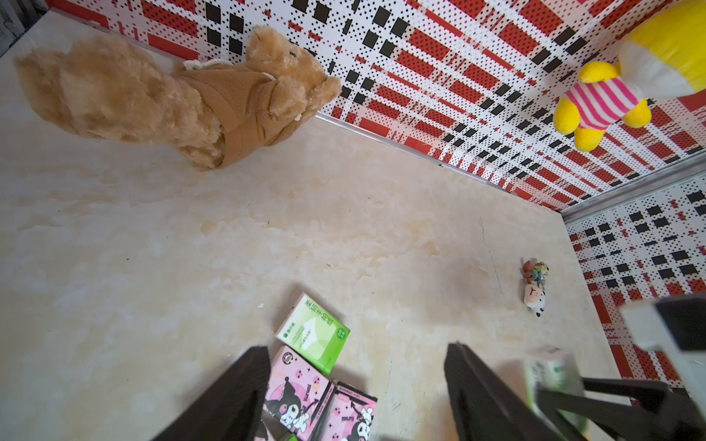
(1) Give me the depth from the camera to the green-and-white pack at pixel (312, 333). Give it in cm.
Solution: 28.5 cm
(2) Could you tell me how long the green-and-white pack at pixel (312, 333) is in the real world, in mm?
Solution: 73 mm
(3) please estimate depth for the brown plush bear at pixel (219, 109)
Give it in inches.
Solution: 10.2 in
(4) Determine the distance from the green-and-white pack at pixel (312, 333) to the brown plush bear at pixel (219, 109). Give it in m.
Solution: 0.250 m
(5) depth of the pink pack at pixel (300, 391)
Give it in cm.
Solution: 25.9 cm
